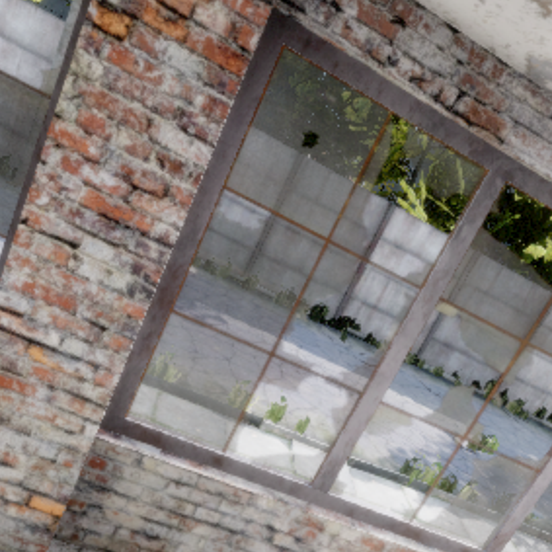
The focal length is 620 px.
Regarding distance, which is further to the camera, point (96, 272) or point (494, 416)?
point (494, 416)

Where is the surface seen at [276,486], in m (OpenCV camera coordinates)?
(0.00, 1.25, 3.54)

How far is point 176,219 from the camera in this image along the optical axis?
2888 millimetres

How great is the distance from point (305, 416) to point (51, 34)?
11553 millimetres

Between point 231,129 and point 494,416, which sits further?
point 494,416

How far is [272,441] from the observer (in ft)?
28.9

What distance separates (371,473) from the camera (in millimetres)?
9270

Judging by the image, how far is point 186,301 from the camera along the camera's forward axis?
13660mm

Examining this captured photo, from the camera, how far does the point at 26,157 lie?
16.2 m

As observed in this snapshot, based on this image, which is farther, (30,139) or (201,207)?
(30,139)

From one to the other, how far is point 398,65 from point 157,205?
124 centimetres

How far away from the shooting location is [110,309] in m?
2.95

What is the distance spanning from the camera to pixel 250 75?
309 centimetres

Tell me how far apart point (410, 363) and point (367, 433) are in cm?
766

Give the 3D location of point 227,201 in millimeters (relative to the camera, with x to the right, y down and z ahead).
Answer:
(-1213, -1777, 17761)

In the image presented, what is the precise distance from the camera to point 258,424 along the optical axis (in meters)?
9.00

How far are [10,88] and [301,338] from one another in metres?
9.14

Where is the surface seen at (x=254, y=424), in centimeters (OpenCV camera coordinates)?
(-30, 220, 898)

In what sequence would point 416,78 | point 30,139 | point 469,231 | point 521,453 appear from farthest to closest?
point 30,139, point 521,453, point 469,231, point 416,78

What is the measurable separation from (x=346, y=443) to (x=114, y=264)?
161 cm

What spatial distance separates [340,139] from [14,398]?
19734 mm

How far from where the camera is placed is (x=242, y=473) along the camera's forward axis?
3507 mm

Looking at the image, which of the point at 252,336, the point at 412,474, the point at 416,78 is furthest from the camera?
the point at 252,336
